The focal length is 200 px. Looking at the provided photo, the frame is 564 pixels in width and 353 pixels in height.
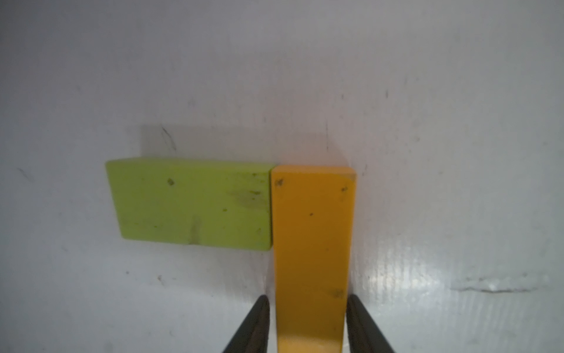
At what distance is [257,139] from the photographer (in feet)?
0.251

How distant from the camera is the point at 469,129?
69 millimetres

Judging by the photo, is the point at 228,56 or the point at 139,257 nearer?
the point at 228,56

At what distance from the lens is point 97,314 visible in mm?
107

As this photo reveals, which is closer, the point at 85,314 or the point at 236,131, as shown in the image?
the point at 236,131

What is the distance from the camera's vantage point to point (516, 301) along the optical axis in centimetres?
8.4

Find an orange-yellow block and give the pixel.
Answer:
[312, 238]

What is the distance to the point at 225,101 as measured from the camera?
0.074m

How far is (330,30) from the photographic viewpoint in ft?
0.215

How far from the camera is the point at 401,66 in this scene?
0.066m

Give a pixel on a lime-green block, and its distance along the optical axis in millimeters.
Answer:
(192, 203), 70 millimeters

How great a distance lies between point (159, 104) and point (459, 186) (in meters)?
0.117

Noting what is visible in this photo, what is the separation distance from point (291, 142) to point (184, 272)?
78 mm

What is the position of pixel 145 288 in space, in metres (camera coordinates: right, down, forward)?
(-0.077, 0.048, 0.100)

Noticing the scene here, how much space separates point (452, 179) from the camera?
0.240 ft

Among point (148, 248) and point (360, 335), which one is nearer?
point (360, 335)

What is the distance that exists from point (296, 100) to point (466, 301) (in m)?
0.106

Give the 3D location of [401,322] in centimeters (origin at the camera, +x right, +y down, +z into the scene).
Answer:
(4.8, 5.8, 9.1)

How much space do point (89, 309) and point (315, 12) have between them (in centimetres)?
17.1
